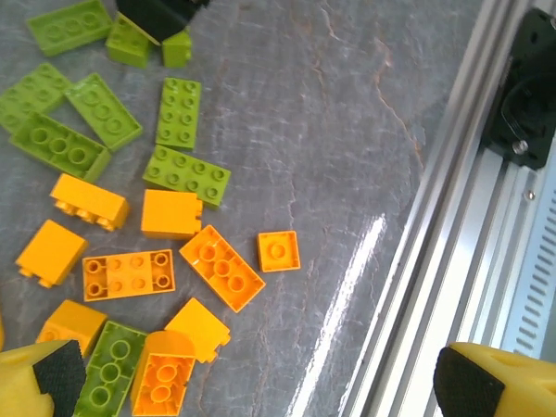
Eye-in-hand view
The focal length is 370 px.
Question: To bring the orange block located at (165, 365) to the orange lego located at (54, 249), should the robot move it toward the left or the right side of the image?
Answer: left

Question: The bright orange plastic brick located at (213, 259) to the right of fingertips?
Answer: no

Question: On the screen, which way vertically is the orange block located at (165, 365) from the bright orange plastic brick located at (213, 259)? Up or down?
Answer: down

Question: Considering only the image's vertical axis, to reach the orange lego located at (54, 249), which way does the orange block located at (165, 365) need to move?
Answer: up

